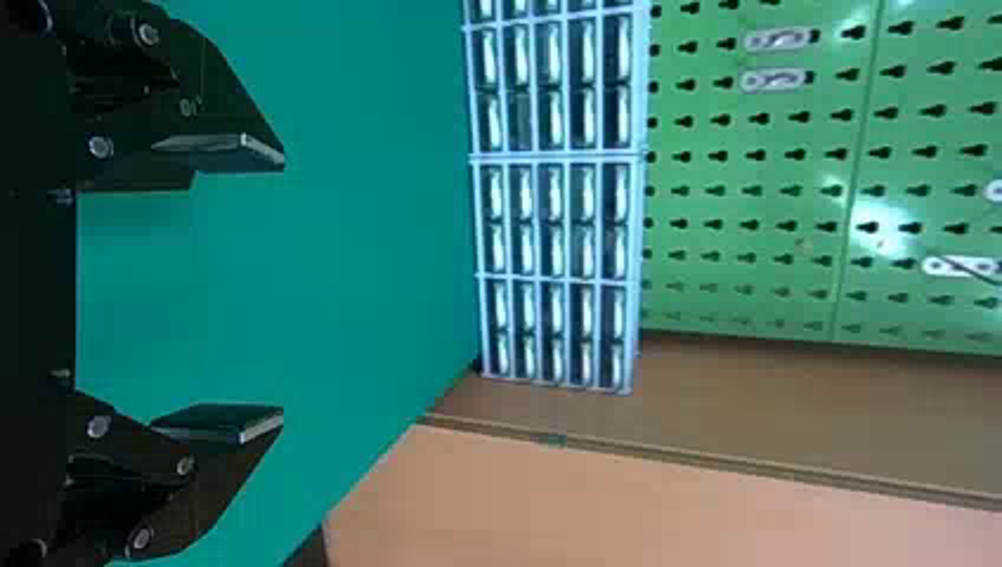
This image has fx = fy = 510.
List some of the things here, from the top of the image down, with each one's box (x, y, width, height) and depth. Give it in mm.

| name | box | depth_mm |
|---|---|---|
| teal panel | [80, 0, 397, 567] | 450 |
| green metal pegboard | [643, 0, 359, 354] | 699 |
| teal panel | [837, 0, 165, 354] | 646 |
| teal panel | [643, 0, 234, 340] | 738 |
| light blue plastic rack | [463, 0, 187, 395] | 639 |

